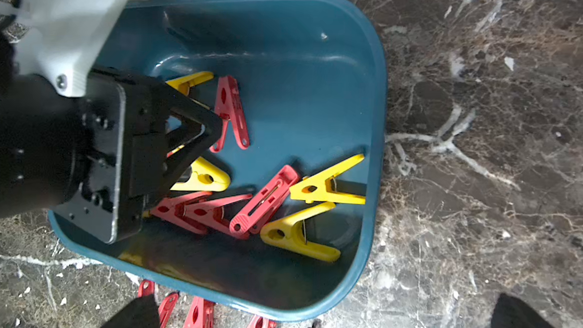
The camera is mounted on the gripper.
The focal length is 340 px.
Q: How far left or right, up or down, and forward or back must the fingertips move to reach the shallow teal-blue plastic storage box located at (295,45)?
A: 2.2 cm left, then 2.2 cm up, then 18.3 cm forward
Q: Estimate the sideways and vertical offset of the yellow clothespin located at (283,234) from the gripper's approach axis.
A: 2.9 cm left, then 8.7 cm down
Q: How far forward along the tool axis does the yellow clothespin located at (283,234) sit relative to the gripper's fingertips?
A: ~11.7 cm
